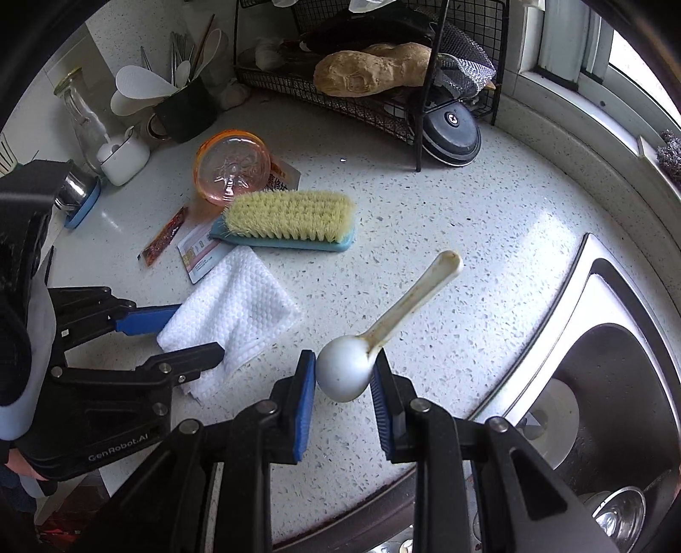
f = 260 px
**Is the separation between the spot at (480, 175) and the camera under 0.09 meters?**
No.

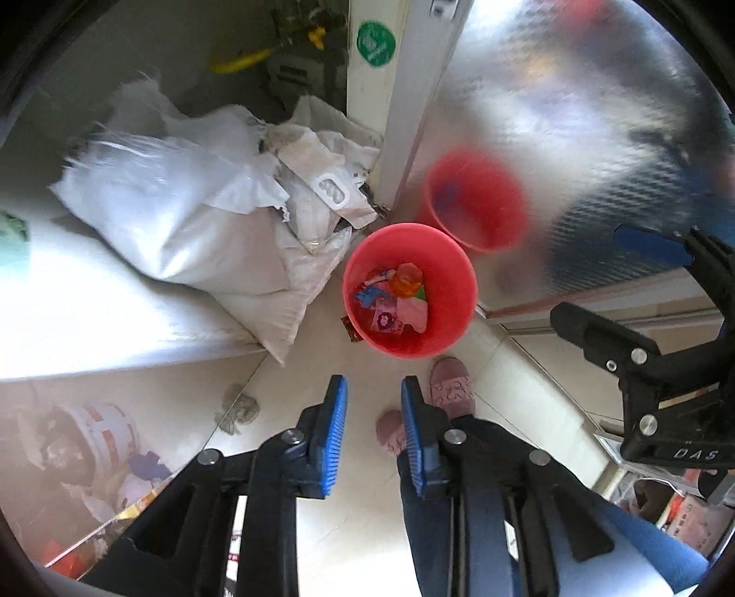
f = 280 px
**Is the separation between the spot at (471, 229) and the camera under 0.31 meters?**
No.

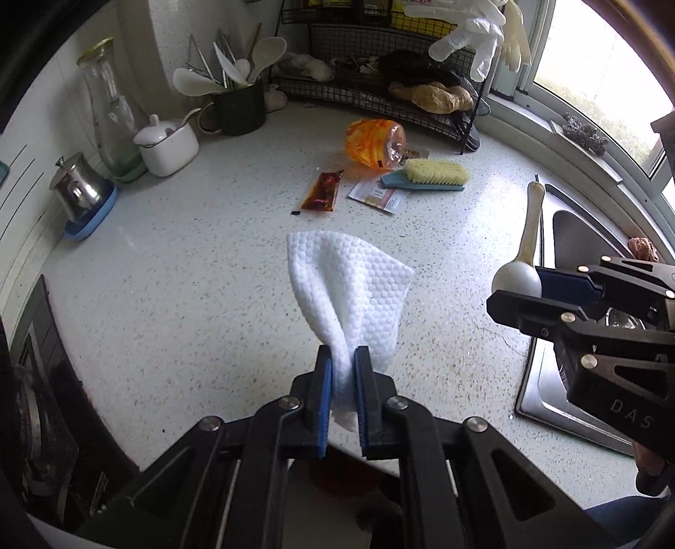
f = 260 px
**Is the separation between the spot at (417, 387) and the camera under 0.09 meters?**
No.

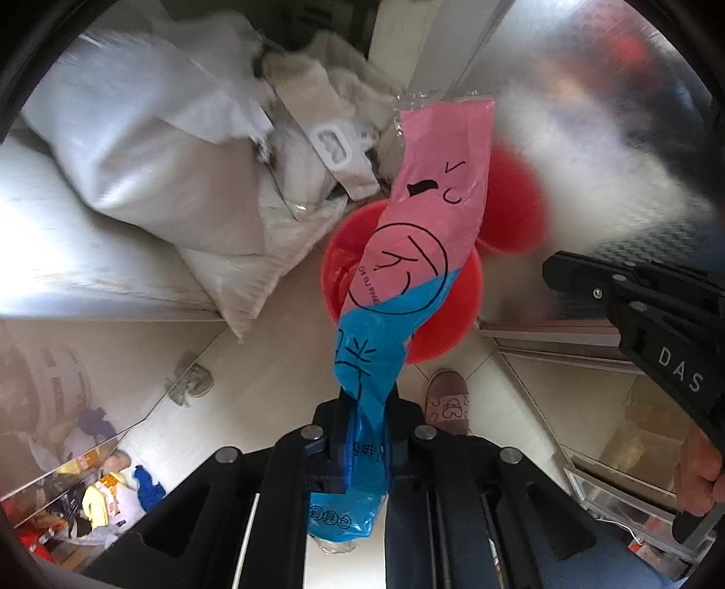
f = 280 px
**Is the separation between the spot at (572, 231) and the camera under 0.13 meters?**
No.

